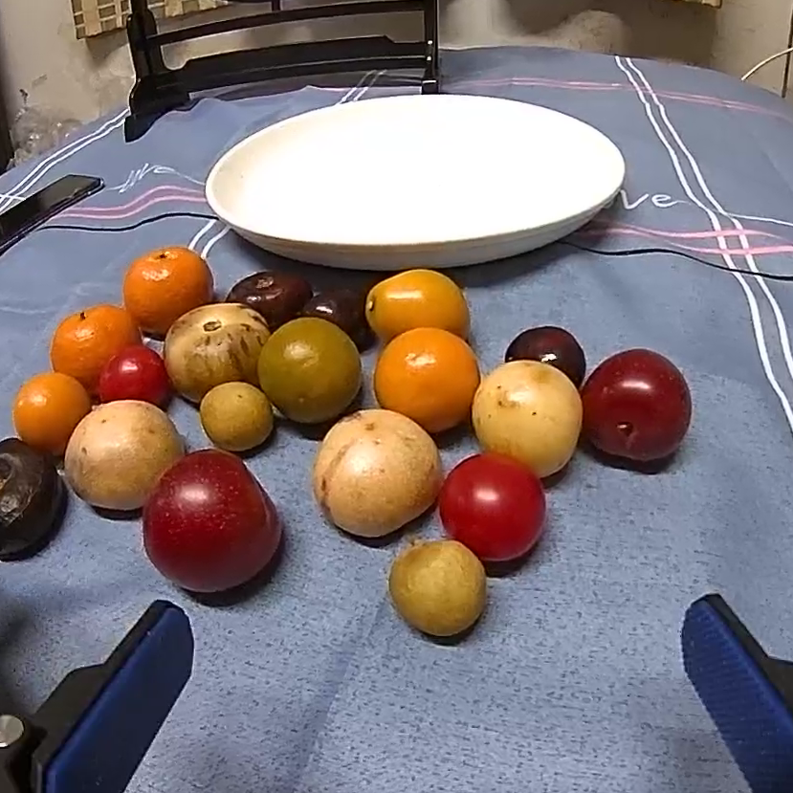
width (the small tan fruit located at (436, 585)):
2.8 cm.
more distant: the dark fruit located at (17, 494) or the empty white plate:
The empty white plate.
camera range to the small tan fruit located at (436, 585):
14.6 cm.
